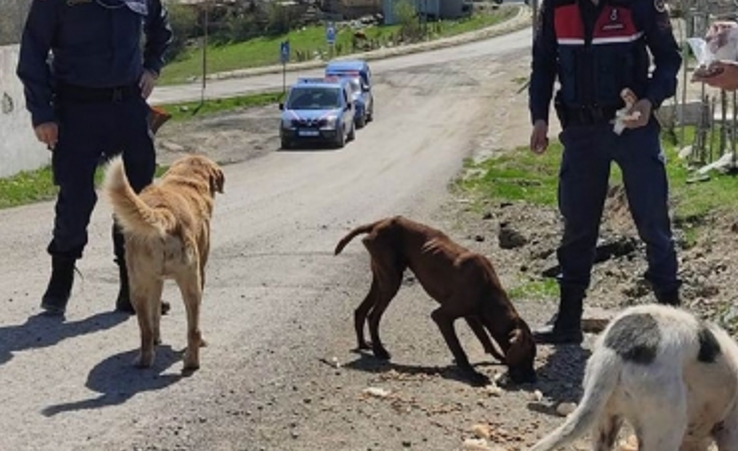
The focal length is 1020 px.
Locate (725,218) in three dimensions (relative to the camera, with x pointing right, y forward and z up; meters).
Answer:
(3.45, 9.84, 0.07)

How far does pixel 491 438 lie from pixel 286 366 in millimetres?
1454

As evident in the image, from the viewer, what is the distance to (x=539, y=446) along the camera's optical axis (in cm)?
373

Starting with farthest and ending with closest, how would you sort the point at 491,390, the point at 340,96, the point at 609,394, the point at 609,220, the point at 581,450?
the point at 340,96, the point at 609,220, the point at 491,390, the point at 581,450, the point at 609,394

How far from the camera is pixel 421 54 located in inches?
2422

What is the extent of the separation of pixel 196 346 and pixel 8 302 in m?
2.32

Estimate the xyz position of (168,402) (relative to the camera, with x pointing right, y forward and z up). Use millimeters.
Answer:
(-976, 5055, -855)

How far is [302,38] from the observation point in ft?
245

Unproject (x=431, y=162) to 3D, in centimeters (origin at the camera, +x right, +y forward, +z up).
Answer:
(155, 2494, 155)

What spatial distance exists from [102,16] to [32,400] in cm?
254

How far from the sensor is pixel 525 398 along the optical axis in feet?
18.7

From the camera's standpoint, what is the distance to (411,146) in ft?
95.5

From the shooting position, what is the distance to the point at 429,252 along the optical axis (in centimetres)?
638

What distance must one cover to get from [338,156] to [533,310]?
19.0 metres

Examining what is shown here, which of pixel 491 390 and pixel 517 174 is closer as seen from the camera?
pixel 491 390

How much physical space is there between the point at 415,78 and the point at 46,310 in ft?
144

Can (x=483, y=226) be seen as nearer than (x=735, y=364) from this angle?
No

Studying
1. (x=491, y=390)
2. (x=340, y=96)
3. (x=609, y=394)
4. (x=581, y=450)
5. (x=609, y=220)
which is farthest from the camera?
(x=340, y=96)

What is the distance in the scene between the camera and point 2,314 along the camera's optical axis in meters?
6.86

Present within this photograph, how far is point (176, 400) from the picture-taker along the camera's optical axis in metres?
5.09

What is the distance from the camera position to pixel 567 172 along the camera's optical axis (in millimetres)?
6477

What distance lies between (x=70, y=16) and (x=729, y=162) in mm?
10833

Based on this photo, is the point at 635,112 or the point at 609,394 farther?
the point at 635,112
